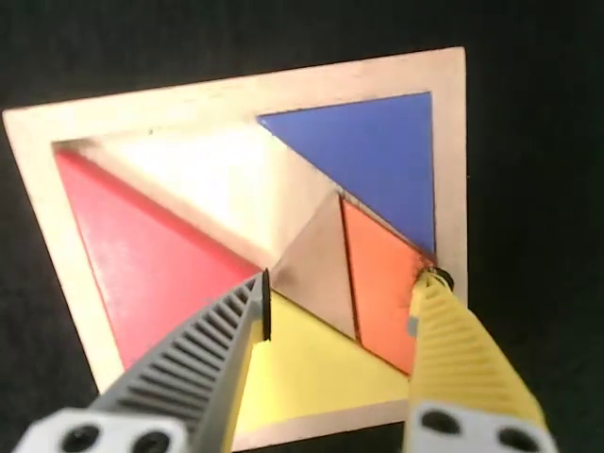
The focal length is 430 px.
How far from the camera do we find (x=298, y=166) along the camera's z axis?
12.4cm

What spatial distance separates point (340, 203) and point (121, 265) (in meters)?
0.067

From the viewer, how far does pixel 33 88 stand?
113 millimetres

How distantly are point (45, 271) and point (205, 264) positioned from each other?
4.8cm

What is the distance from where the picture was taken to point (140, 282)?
0.129m

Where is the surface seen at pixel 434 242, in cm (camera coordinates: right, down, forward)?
(4.3, 0.6, 13.1)

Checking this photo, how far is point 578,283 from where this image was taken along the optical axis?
0.140m

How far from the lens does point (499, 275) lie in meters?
0.138

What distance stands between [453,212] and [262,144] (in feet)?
0.195

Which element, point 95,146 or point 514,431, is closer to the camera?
point 514,431

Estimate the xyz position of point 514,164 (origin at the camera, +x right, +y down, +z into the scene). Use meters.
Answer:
(0.066, -0.017, 0.127)

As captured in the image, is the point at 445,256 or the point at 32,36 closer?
the point at 32,36

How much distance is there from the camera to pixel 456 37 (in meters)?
0.115

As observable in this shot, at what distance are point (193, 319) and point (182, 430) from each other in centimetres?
3.4

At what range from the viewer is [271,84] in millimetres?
114

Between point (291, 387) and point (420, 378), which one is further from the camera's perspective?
point (291, 387)

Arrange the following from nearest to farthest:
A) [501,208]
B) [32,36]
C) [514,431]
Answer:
1. [514,431]
2. [32,36]
3. [501,208]

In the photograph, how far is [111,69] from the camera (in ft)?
0.370

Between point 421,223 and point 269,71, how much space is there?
0.062 m

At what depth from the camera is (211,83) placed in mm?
115

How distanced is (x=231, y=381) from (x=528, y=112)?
108 mm

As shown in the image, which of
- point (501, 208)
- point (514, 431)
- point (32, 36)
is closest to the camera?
point (514, 431)

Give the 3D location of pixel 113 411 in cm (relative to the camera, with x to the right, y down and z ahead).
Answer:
(-3.2, 3.4, 7.8)
